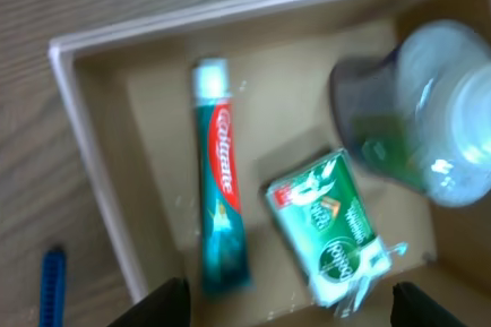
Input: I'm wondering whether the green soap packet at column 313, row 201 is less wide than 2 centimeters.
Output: no
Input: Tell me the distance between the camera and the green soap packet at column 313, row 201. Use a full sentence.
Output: The camera is separated from the green soap packet at column 313, row 201 by 22.9 centimeters.
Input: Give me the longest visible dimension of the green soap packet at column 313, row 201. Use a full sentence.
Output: In real life, the green soap packet at column 313, row 201 is about 9.2 centimeters long.
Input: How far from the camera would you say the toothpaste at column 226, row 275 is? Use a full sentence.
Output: From the lens, the toothpaste at column 226, row 275 is about 23.1 centimeters away.
